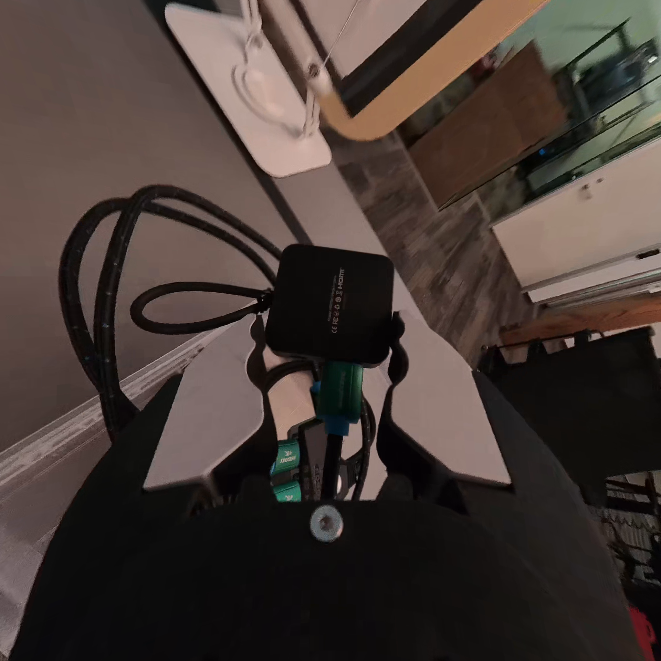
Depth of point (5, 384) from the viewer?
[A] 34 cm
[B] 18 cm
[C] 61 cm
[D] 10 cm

[B] 18 cm

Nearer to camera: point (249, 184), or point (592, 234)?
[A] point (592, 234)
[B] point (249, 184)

[B] point (249, 184)

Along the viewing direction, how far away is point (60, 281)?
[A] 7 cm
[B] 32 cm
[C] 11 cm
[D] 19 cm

[C] 11 cm

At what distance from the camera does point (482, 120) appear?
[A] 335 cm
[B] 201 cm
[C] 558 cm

[B] 201 cm

